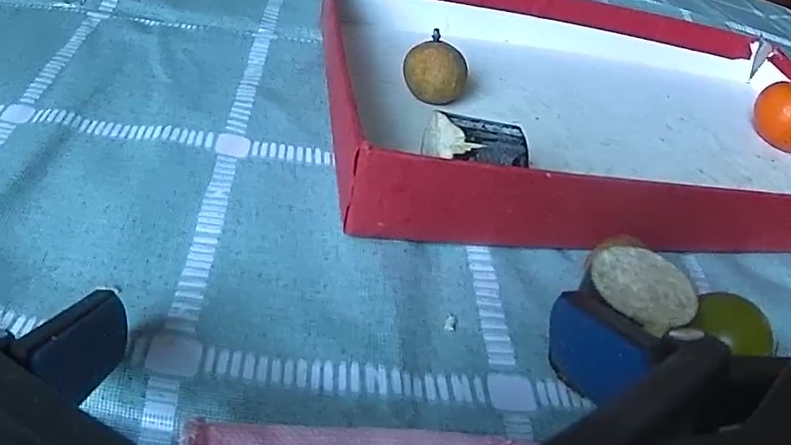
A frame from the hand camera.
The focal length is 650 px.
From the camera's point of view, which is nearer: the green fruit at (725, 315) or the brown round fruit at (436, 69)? Closer: the green fruit
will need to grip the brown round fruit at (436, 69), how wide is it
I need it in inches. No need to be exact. Approximately 1 inch.
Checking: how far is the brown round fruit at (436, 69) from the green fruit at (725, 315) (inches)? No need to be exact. Just about 6 inches.
